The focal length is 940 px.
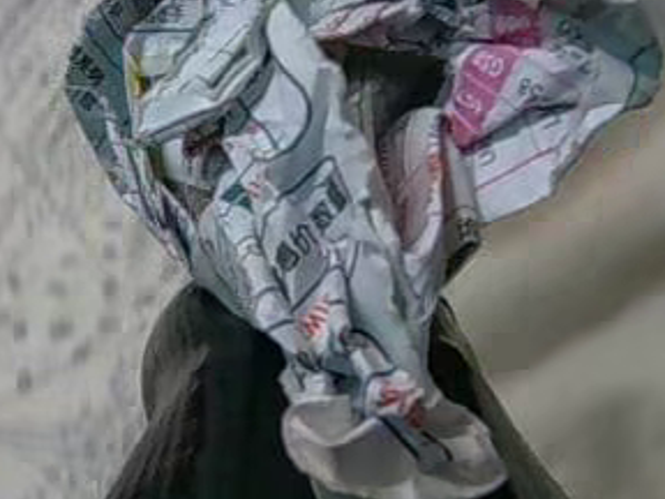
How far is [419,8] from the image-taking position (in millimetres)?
83

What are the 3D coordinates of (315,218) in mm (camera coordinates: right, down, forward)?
(-1, -2, 71)

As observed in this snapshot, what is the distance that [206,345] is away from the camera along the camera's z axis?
0.073 meters

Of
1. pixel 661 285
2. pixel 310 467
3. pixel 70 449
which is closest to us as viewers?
pixel 310 467

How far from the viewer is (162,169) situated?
84mm

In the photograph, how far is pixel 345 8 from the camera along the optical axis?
0.083 meters

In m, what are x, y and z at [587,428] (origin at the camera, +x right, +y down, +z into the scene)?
(0.061, 0.043, 0.234)

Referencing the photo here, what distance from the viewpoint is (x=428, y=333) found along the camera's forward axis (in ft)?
0.224

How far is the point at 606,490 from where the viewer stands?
234 millimetres

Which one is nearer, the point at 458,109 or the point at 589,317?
the point at 458,109

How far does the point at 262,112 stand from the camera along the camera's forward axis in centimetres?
7.9

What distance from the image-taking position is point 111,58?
0.096 m

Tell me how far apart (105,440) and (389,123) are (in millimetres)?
227

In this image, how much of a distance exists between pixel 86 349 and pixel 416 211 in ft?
0.842

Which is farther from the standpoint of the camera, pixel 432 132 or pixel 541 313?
pixel 541 313

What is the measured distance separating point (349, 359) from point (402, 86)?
0.029 metres

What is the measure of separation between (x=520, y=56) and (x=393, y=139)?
0.043 feet

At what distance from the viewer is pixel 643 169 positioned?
22.2 cm

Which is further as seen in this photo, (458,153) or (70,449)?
(70,449)

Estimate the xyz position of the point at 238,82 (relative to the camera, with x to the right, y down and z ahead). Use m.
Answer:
(-0.008, -0.014, 0.080)

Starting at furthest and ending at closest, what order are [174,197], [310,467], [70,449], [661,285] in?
1. [70,449]
2. [661,285]
3. [174,197]
4. [310,467]

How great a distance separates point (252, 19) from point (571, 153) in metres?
0.030

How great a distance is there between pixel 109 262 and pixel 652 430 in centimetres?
20.0
